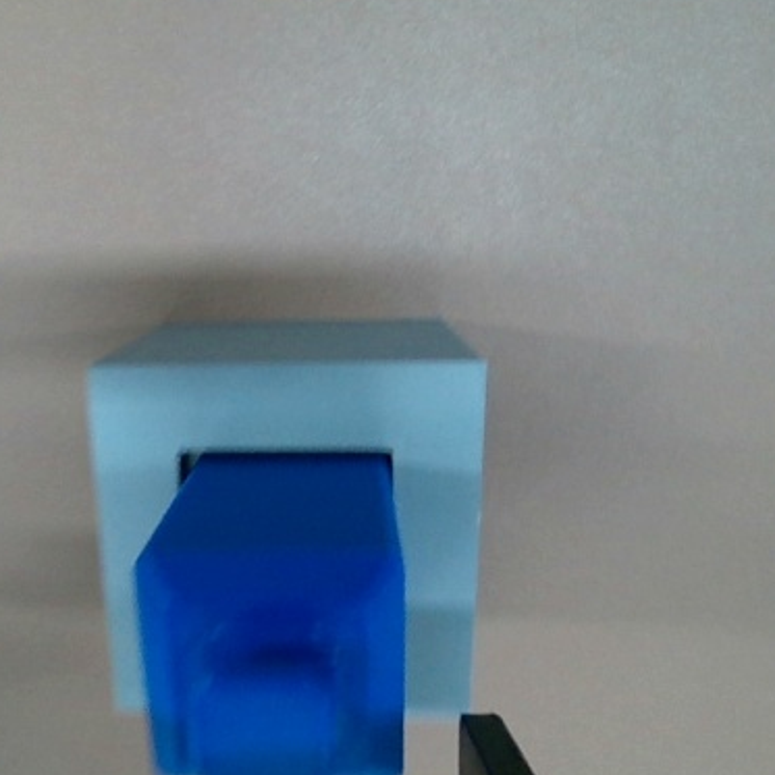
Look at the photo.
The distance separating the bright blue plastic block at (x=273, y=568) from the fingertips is 1.5 inches.
